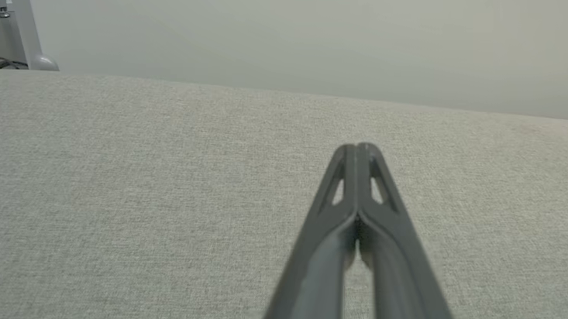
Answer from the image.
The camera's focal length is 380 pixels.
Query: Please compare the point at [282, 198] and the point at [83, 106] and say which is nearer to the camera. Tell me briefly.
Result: That would be the point at [282, 198].
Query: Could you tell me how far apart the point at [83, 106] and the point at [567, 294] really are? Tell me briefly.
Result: I'd say 41.8 centimeters.
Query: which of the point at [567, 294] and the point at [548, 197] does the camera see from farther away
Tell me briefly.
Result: The farther one is the point at [548, 197].
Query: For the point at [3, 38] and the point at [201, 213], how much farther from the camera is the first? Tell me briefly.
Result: by 100.9 centimeters
